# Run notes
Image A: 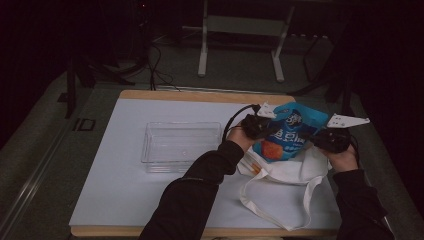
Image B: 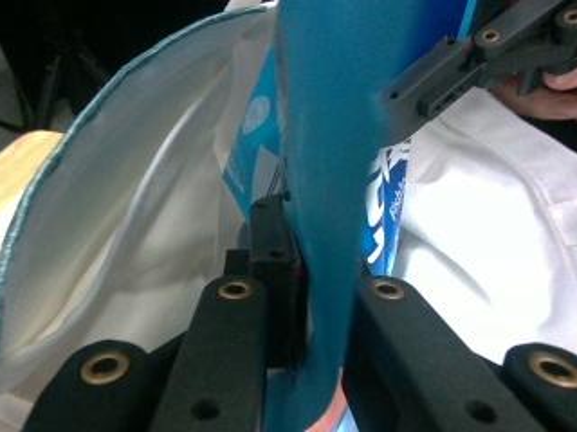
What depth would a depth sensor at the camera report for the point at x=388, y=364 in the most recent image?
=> Looking through the camera, the point at x=388, y=364 in the most recent image is about 6.1 cm away.
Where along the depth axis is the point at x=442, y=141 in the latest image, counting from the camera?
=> The distance between the lens and the point at x=442, y=141 in the latest image is 24.7 cm.
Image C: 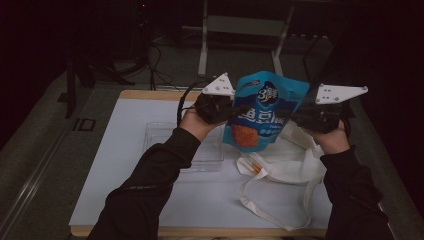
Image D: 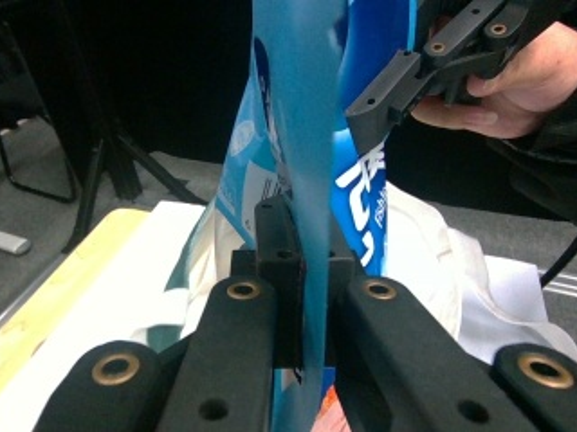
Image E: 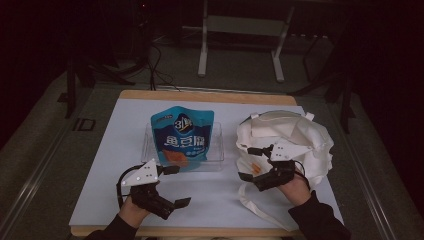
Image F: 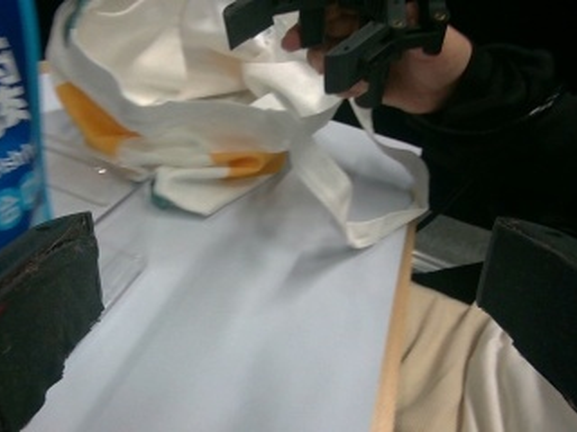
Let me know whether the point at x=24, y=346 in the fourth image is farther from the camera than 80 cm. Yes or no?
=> no
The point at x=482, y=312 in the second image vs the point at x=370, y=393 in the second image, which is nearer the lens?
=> Between the point at x=482, y=312 in the second image and the point at x=370, y=393 in the second image, the one more in the foreground is the point at x=370, y=393 in the second image.
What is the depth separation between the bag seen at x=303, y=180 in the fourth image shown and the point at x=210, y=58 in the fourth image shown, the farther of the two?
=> Relative to the bag seen at x=303, y=180 in the fourth image shown, the point at x=210, y=58 in the fourth image shown is further back by 117.0 cm.
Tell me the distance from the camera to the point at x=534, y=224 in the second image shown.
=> In camera coordinates, the point at x=534, y=224 in the second image shown has a depth of 23.4 cm.
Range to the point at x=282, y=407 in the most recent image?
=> The point at x=282, y=407 in the most recent image has a depth from the camera of 22.1 cm.
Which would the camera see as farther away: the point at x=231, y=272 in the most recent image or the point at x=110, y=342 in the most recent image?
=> Comparing the point at x=110, y=342 in the most recent image and the point at x=231, y=272 in the most recent image, the more distant object is the point at x=231, y=272 in the most recent image.
